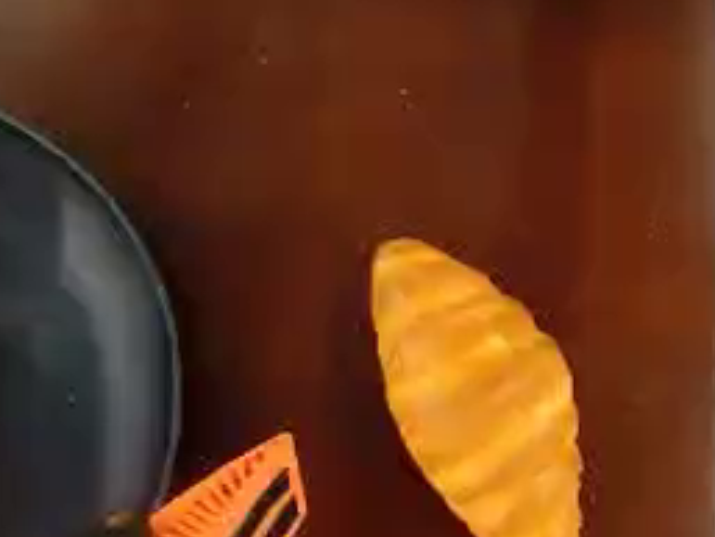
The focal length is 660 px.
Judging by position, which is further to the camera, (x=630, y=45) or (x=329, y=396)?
(x=630, y=45)

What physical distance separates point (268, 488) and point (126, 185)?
176 mm

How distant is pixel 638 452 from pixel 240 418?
0.162 meters

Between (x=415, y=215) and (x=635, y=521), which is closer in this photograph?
(x=635, y=521)

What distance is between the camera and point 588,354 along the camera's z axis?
10.85 inches

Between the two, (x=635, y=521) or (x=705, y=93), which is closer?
(x=635, y=521)

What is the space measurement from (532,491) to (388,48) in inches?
8.27

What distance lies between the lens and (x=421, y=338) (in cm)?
24.6

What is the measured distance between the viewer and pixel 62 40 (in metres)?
0.333

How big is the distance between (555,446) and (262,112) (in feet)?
0.626

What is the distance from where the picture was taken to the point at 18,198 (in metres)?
0.303

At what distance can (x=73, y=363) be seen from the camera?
11.29 inches

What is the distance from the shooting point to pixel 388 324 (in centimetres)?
25.8

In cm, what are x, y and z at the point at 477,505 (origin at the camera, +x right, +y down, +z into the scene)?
(4.2, 8.5, 23.4)

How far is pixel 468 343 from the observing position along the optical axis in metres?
0.239

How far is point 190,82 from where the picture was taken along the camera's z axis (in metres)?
0.324

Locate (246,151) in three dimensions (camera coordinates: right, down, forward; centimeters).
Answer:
(-4.3, -4.9, 31.3)

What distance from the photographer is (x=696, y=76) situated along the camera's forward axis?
0.312 metres

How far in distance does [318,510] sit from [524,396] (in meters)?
0.094

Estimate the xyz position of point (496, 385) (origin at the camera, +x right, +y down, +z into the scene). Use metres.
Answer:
(0.048, 0.041, 0.232)

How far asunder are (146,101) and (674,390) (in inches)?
10.15
